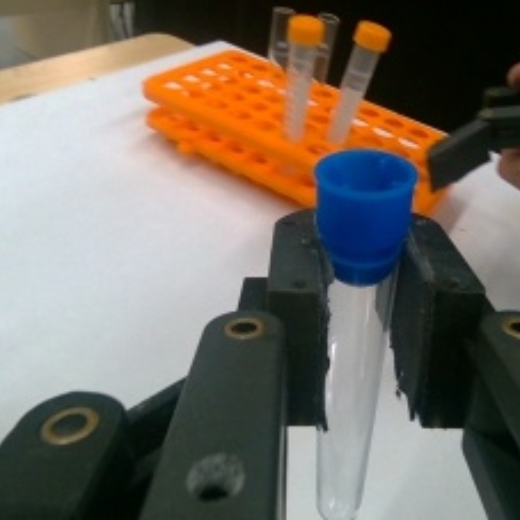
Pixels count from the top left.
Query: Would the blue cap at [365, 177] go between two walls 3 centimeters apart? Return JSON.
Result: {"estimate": true}
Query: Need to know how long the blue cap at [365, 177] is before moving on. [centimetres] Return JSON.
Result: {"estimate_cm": 2.7}
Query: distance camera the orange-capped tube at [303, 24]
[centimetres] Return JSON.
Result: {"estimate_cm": 29.8}
